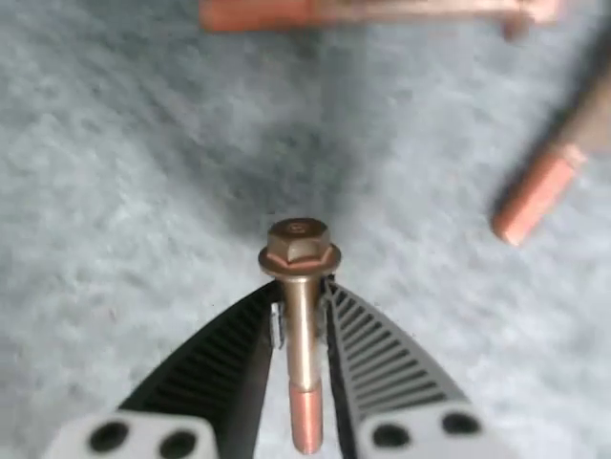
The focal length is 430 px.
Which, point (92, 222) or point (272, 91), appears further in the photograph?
point (92, 222)

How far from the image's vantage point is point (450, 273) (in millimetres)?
131

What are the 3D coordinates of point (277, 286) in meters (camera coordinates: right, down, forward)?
(-0.008, 0.016, 0.122)

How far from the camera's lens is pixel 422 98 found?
4.16 inches

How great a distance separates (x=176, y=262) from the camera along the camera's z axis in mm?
133

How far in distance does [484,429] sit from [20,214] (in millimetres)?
132

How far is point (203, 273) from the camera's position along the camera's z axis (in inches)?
5.31

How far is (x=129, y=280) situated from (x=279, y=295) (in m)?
0.052

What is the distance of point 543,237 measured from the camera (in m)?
0.124

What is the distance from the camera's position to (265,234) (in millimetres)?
127

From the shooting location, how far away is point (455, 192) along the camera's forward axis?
0.387ft

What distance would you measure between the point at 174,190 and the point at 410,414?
3.29 inches

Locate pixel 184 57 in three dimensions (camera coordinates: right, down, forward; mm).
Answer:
(-29, -41, 103)

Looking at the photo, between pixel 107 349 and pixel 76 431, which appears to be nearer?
pixel 76 431

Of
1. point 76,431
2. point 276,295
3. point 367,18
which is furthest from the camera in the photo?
point 276,295

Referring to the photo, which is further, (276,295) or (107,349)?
(107,349)

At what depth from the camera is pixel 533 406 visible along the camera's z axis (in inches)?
6.27

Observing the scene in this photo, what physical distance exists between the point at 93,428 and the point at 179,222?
0.211ft

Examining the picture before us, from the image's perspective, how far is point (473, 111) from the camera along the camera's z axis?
10.7 cm

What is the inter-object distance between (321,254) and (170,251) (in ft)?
0.163

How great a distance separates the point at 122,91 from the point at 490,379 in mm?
148

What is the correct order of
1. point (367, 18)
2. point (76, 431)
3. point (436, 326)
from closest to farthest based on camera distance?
point (76, 431) → point (367, 18) → point (436, 326)

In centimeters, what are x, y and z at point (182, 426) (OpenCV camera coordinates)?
(-2.1, 3.4, 7.3)
